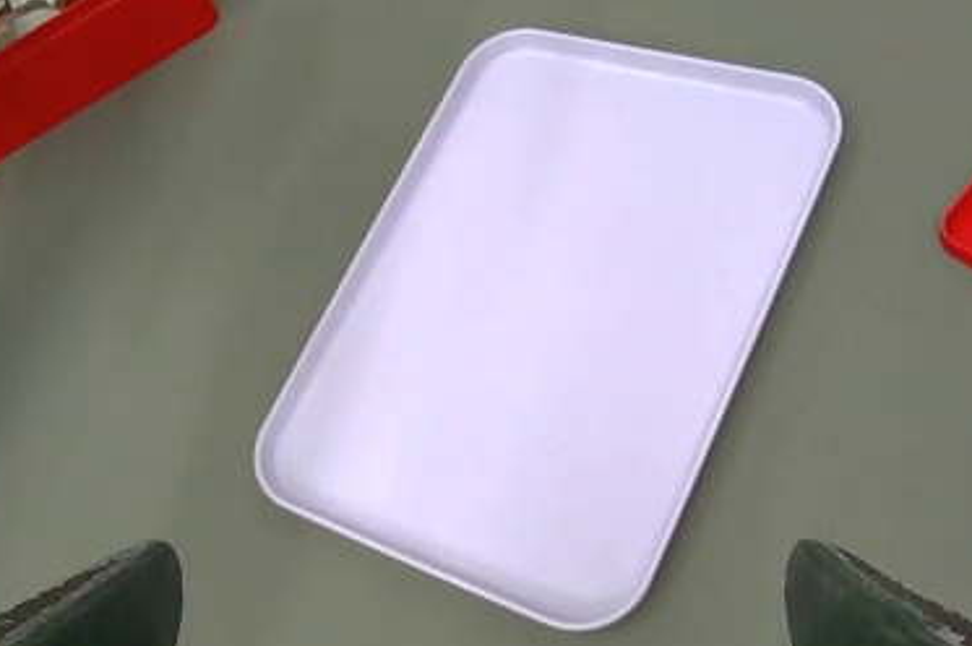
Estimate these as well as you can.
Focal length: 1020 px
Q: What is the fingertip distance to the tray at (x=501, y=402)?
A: The tray at (x=501, y=402) is 36.6 centimeters away.
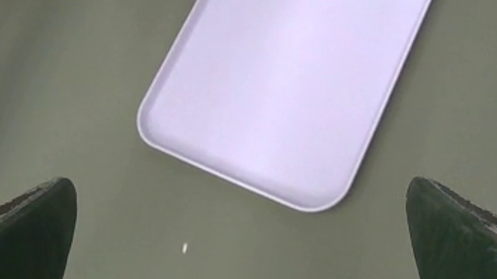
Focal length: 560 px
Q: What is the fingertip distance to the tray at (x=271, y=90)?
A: The tray at (x=271, y=90) is 37.0 centimeters away.
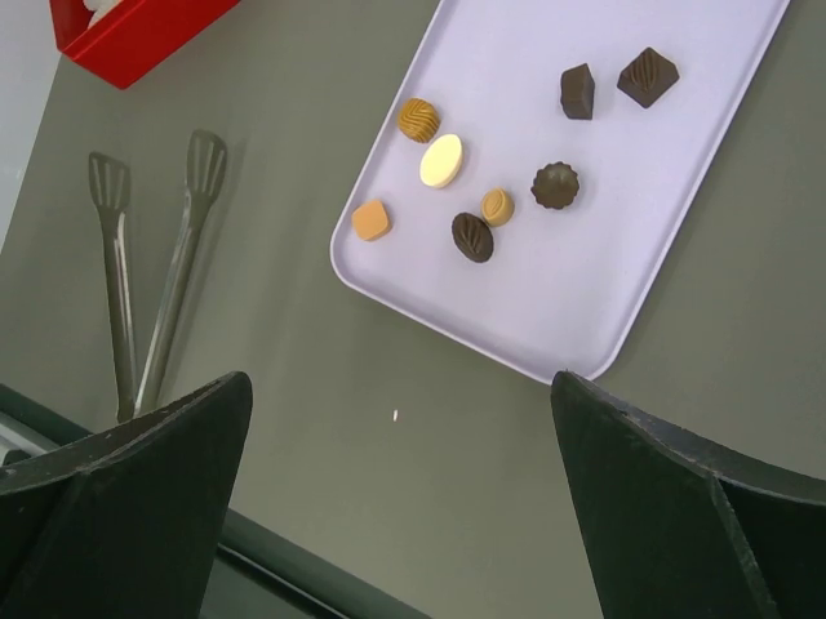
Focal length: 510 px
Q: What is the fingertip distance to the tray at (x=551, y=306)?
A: The tray at (x=551, y=306) is 20.3 centimeters away.
